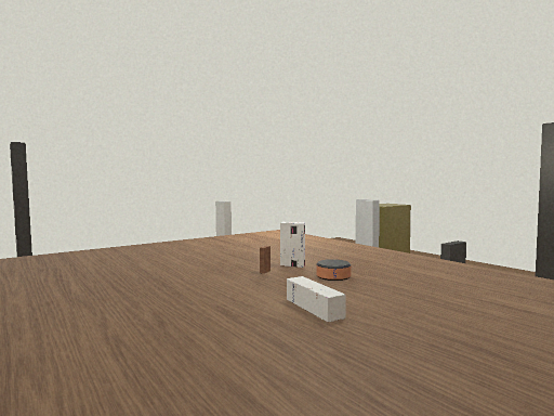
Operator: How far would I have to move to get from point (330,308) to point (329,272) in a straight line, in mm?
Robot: 262 millimetres
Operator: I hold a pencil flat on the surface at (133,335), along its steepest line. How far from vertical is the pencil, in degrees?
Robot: 90 deg
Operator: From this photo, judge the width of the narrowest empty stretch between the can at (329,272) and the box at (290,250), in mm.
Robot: 78 millimetres
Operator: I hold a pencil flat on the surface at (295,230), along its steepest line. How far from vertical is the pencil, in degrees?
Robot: 0 deg
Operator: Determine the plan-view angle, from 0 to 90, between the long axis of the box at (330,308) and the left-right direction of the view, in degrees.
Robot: 62 deg
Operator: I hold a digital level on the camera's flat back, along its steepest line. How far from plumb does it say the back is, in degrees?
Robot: 5 deg
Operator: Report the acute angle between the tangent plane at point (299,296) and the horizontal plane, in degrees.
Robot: 90 deg
